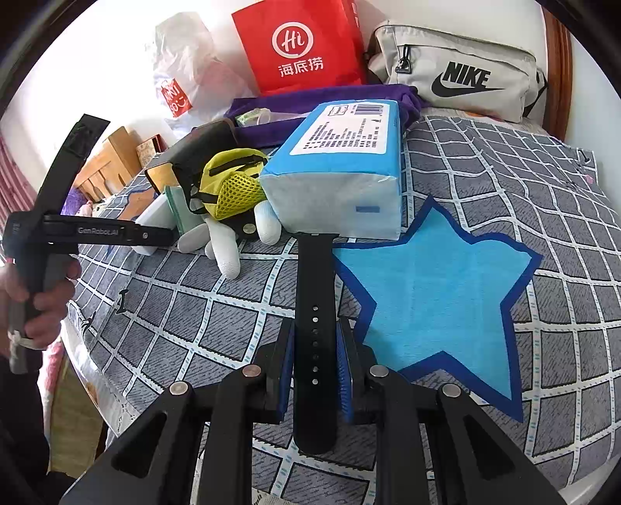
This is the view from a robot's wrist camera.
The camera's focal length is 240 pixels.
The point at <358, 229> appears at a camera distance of 0.159 meters.
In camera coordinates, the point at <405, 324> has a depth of 0.118 meters.
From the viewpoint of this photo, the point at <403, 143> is 0.240 meters away.
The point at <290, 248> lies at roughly 0.168 meters from the camera.
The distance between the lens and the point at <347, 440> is 0.086 meters.
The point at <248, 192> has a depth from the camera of 0.174 meters.
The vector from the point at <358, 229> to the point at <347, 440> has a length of 0.127 meters.
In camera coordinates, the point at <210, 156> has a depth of 0.264 meters.
